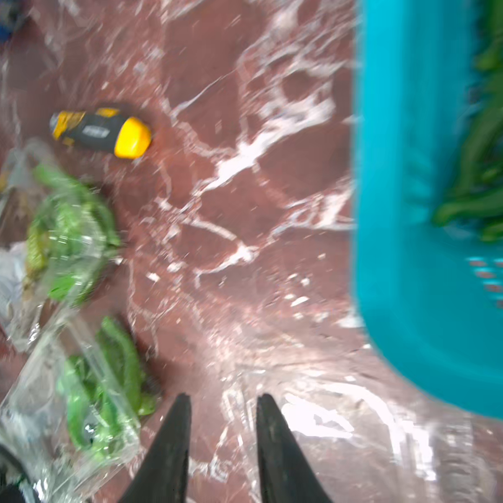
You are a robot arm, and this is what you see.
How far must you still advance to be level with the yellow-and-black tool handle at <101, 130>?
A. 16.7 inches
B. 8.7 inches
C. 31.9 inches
B. 8.7 inches
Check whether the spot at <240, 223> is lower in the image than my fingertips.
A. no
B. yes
A. no
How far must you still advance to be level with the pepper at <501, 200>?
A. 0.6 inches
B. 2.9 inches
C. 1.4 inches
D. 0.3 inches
B. 2.9 inches
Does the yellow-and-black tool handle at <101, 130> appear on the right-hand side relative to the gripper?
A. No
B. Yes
A. No
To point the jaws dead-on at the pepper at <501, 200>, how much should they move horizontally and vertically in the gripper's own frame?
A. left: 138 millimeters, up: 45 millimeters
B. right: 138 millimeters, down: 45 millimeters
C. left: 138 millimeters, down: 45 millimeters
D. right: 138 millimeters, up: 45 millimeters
D. right: 138 millimeters, up: 45 millimeters
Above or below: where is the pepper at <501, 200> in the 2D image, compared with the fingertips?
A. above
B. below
A. above
